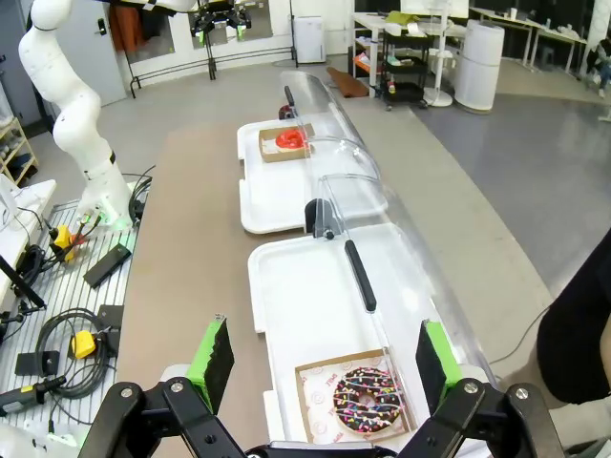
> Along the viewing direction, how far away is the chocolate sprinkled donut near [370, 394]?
0.42 m
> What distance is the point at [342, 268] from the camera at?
0.61 m
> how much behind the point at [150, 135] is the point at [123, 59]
0.72 m
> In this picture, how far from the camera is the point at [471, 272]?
1.66 m
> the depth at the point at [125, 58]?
3.54 m
